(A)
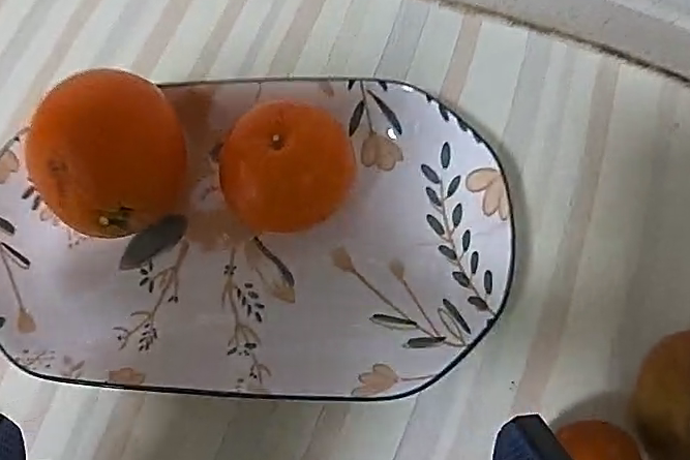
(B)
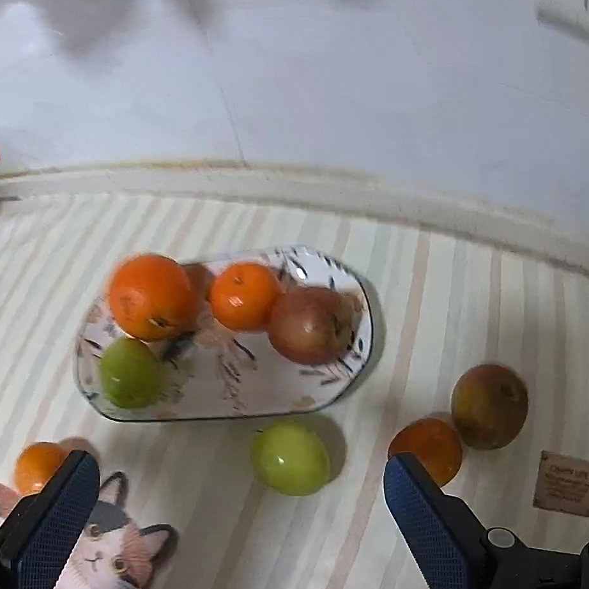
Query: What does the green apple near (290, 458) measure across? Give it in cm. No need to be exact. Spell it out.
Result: Six centimetres
